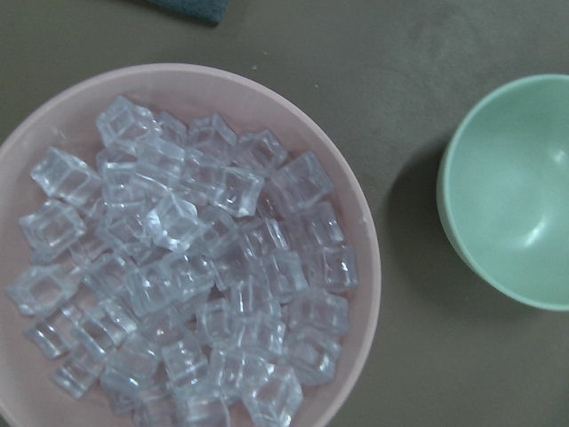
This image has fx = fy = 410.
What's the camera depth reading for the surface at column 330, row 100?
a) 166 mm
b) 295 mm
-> b) 295 mm
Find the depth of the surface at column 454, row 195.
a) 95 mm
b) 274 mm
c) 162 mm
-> b) 274 mm
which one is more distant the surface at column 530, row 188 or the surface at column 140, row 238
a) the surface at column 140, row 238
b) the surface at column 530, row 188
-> b) the surface at column 530, row 188
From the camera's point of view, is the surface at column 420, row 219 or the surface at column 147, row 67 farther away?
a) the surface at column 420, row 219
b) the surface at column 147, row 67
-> a) the surface at column 420, row 219
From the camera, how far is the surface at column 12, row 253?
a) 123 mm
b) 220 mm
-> b) 220 mm
